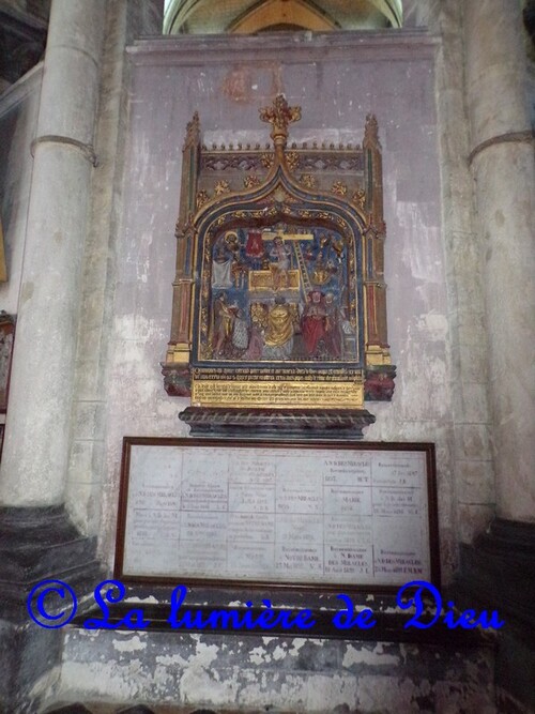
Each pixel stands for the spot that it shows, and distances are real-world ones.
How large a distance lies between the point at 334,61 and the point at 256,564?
4.46 m

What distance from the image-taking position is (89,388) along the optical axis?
388 centimetres

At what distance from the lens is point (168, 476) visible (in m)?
3.73

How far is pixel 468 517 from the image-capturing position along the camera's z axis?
11.6ft

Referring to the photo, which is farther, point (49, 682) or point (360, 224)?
point (360, 224)

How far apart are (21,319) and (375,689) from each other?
3526 millimetres

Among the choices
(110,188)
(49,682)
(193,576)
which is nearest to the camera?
(49,682)

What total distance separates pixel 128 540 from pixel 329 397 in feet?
6.15

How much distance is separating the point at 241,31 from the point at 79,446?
25.7 ft

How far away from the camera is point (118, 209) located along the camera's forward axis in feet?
14.0

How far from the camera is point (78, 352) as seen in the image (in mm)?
3941

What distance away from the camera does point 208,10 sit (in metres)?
8.03

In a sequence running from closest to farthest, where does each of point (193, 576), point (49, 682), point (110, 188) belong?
1. point (49, 682)
2. point (193, 576)
3. point (110, 188)

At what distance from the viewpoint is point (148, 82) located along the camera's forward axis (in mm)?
4578

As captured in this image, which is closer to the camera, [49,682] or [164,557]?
[49,682]

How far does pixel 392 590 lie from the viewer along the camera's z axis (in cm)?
346

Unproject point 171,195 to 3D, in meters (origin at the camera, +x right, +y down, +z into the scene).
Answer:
(-0.85, -1.44, 4.30)

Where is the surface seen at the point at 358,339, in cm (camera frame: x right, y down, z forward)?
(74, -14, 389)

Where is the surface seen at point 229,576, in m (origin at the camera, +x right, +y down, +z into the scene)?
(-0.28, 1.61, 3.55)

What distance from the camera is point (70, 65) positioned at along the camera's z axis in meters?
4.07

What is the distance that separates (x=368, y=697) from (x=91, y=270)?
371cm

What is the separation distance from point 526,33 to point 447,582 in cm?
593

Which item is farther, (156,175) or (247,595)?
(156,175)
